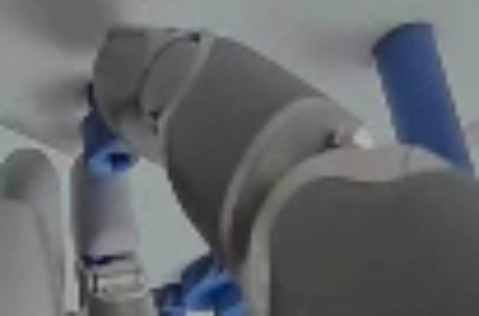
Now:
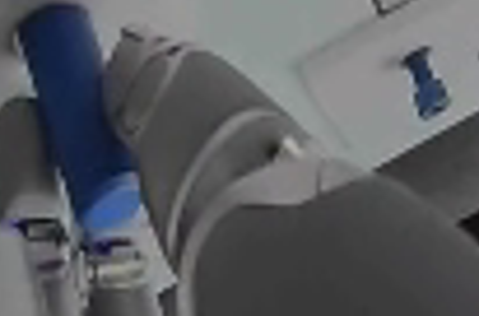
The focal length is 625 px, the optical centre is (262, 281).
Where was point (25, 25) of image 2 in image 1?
[382, 33]
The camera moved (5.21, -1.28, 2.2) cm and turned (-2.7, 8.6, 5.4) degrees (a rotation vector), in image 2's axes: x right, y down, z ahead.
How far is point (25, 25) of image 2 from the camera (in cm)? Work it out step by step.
Match in image 1: (382, 33)
Lens distortion: too large to triangulate
Depth ≈ 12.2 cm
